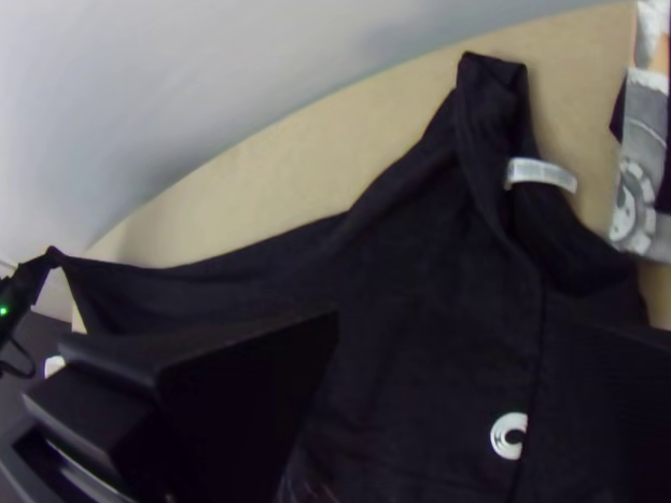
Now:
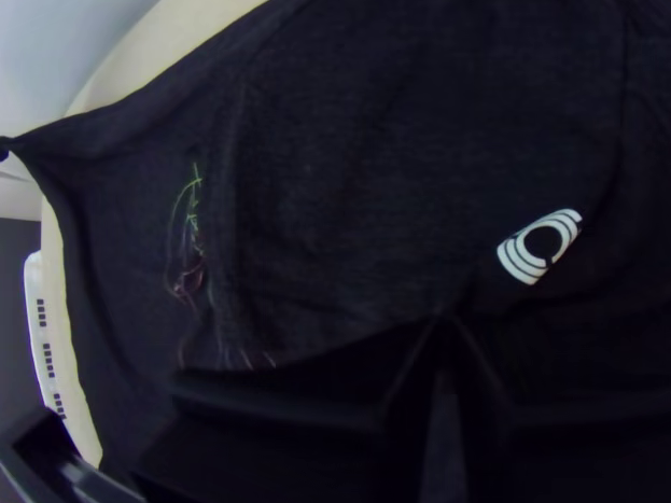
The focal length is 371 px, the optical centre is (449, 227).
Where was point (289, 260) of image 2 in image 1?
[338, 428]
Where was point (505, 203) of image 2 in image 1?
[471, 399]
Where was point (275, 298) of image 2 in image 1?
[330, 450]
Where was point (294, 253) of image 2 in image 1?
[342, 424]
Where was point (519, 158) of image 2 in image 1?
[478, 373]
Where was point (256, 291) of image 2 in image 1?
[316, 445]
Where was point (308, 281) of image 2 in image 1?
[353, 441]
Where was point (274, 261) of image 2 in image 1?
[328, 428]
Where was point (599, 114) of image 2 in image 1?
[526, 342]
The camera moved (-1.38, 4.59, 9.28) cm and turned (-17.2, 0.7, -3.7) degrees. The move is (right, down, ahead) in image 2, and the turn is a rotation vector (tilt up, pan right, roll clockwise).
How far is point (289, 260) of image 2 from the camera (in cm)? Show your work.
Same point in image 1: (338, 428)
Lens distortion: too large to triangulate
Estimated depth ≈ 14.9 cm
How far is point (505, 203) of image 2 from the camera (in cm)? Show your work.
Same point in image 1: (471, 399)
Lens distortion: too large to triangulate
Estimated depth ≈ 12.8 cm
